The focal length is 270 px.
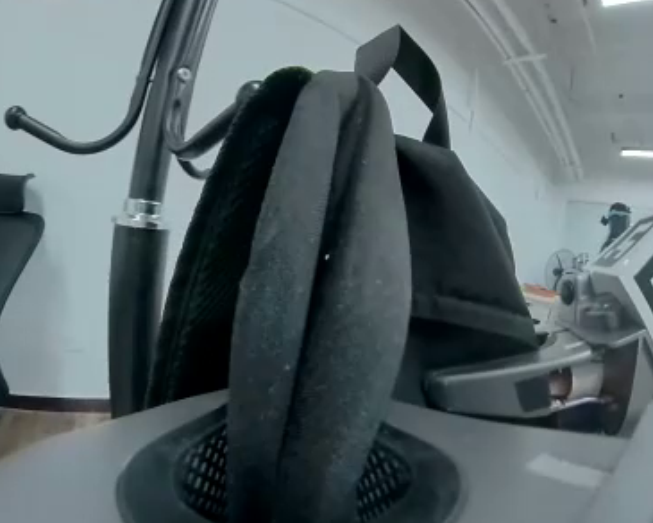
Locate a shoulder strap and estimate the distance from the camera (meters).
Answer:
[312, 325], 0.073 meters

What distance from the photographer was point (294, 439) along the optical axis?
0.069 metres

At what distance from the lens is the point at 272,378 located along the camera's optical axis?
6.9cm

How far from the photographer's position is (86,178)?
724mm

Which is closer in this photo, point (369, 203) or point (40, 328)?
point (369, 203)

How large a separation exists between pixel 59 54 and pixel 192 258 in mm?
1278

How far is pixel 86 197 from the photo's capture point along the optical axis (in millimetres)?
738

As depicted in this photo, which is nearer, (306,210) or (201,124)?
(306,210)

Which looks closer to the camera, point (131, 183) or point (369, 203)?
point (369, 203)

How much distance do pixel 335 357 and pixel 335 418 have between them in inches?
0.67

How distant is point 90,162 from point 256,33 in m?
0.929

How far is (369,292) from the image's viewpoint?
72mm

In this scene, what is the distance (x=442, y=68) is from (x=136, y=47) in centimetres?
204.0

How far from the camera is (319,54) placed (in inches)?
46.93

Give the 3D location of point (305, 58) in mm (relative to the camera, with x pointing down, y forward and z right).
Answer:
(-1010, 1152, -73)

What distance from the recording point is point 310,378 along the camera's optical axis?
2.77 inches

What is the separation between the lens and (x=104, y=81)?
0.681 meters

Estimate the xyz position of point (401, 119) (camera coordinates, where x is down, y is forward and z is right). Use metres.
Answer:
(-0.892, 1.601, 0.498)
